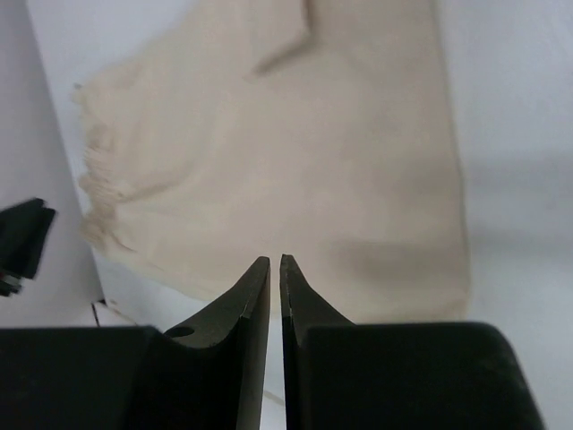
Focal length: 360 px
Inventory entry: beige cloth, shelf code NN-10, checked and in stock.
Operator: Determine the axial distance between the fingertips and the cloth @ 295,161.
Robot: About 12.9 centimeters
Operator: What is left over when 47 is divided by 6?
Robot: The remainder is 5.
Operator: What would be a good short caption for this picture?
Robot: Gripper above a beige cloth
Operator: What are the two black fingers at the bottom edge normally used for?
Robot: Gripping and picking things up
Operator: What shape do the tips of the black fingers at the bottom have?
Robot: They taper to narrow, pointed tips.
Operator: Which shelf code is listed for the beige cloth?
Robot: The listed shelf code is NN-10.
